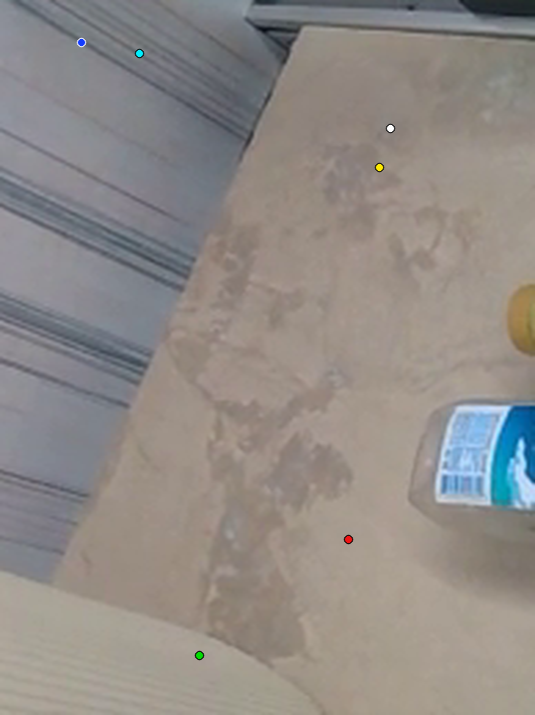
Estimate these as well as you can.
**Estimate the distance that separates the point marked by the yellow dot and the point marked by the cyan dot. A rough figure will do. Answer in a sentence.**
As the crow flies, the point marked by the yellow dot to the point marked by the cyan dot is 215 mm.

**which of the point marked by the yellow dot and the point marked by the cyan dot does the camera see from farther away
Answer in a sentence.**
Out of the point marked by the yellow dot and the point marked by the cyan dot, the one further from the camera is the point marked by the cyan dot.

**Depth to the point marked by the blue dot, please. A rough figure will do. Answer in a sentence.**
In camera coordinates, the point marked by the blue dot has a depth of 710 mm.

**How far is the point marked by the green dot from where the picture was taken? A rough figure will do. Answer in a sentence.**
From the viewpoint of this photo, the point marked by the green dot is 481 mm away.

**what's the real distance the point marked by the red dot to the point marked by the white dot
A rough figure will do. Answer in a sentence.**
The estimated distance from the point marked by the white dot to the point marked by the red dot is 233 mm.

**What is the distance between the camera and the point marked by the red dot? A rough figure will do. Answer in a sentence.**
The point marked by the red dot is at a depth of 525 mm.

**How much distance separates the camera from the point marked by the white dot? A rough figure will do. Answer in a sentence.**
By my estimate, the point marked by the white dot is 609 mm from the camera.

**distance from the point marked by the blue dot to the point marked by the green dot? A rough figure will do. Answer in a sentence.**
The straight-line distance between the point marked by the blue dot and the point marked by the green dot is 415 mm.

